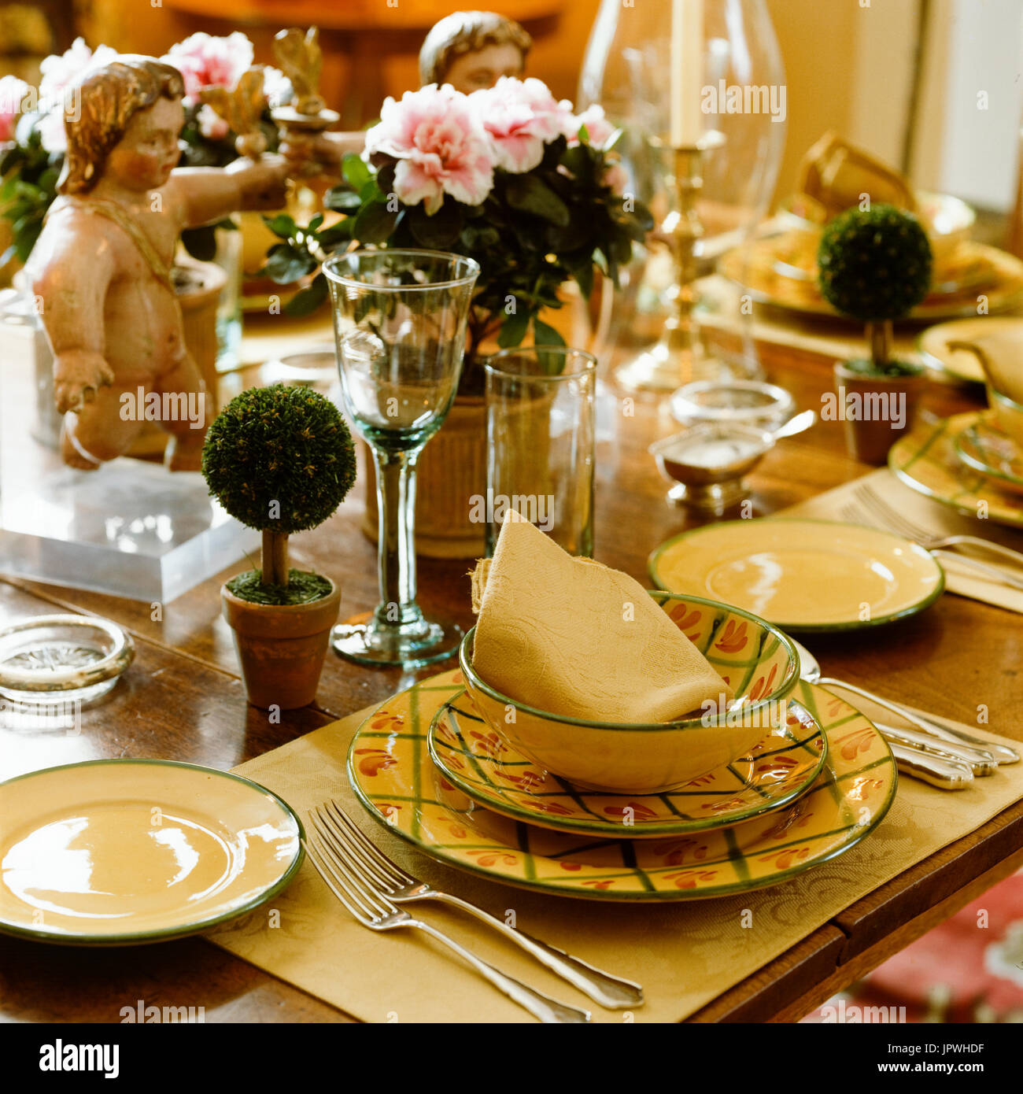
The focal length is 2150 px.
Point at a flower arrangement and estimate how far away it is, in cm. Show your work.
Pixel: (479, 205)
Edge pixels: (269, 218), (633, 198)
Apparent size = sqrt((633 - 269)^2 + (218 - 198)^2) = 365 px
True size ≈ 23.0 cm
Distance = focal length * true size / apparent size = 2150 * 23.0 / 365 = 135.5 cm
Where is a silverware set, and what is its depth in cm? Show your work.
Pixel: (400, 886)
Edge pixels: (308, 840), (639, 1004)
Apparent size = sqrt((639 - 308)^2 + (1004 - 840)^2) = 369 px
True size ≈ 17.2 cm
Distance = focal length * true size / apparent size = 2150 * 17.2 / 369 = 100.2 cm
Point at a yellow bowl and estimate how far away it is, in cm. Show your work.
Pixel: (659, 743)
Edge pixels: (511, 746), (796, 670)
Apparent size = sqrt((796 - 511)^2 + (746 - 670)^2) = 295 px
True size ≈ 13.7 cm
Distance = focal length * true size / apparent size = 2150 * 13.7 / 295 = 99.8 cm
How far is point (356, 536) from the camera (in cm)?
144.0
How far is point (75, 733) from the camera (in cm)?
115.4
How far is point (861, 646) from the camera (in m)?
1.267
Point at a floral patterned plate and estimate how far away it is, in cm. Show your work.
Pixel: (619, 863)
Edge pixels: (361, 801), (877, 822)
Apparent size = sqrt((877 - 361)^2 + (822 - 801)^2) = 516 px
True size ≈ 24.4 cm
Distance = focal length * true size / apparent size = 2150 * 24.4 / 516 = 101.7 cm
